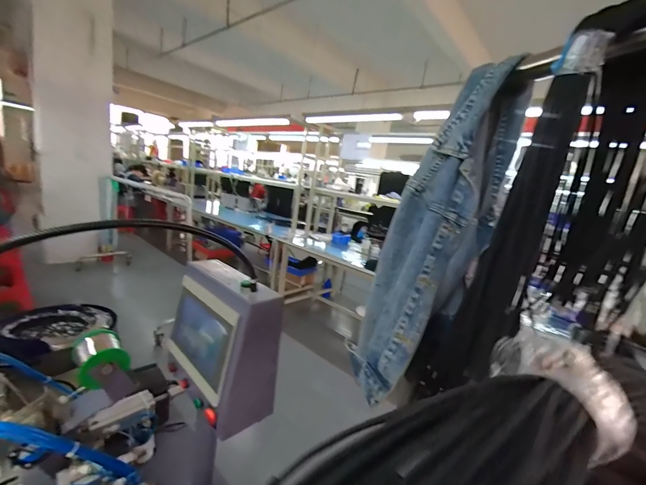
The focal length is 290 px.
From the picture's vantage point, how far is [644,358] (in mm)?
1215

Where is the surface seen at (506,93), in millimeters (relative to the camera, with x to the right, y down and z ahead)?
(322, -260, 510)

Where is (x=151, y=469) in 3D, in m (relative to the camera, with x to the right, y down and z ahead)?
(-0.360, 0.475, 0.612)

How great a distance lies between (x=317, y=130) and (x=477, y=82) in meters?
2.056

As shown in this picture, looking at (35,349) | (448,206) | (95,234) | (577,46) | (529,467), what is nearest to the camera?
(529,467)

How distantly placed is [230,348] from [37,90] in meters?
2.553

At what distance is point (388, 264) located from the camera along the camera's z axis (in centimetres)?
60.8

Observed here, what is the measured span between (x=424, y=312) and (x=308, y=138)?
2.203 m

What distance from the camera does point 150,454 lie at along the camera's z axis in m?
0.643

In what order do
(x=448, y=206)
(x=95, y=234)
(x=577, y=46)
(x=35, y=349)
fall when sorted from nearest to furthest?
(x=577, y=46) < (x=448, y=206) < (x=35, y=349) < (x=95, y=234)

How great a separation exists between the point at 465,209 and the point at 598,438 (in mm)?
388

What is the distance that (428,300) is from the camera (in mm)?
507

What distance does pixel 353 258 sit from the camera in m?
2.466

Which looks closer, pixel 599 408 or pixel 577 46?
pixel 599 408

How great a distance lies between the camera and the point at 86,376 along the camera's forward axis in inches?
17.91

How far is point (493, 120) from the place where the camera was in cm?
53.0

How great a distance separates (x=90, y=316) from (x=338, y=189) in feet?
6.489

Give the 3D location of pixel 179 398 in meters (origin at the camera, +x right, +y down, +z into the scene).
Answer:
(-0.447, 0.484, 0.907)

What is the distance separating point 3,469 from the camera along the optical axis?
17.74 inches

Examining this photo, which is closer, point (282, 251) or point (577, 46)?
point (577, 46)

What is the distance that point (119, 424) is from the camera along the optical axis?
556 millimetres

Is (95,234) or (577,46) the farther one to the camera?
(95,234)

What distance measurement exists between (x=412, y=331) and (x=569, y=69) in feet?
1.358
